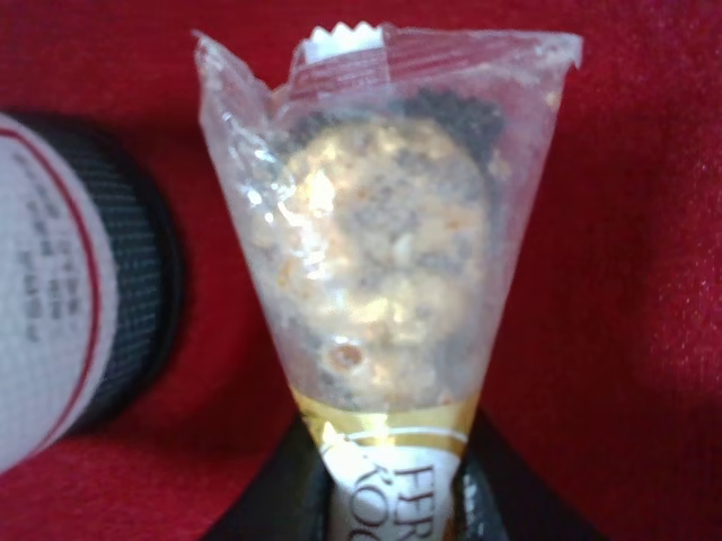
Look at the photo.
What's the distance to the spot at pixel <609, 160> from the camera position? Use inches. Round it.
6

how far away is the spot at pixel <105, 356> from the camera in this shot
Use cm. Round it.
14

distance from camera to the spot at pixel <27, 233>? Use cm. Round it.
11

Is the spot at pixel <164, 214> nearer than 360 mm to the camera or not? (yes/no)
Yes.

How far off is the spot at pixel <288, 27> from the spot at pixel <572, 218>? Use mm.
79

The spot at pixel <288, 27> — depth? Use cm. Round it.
16

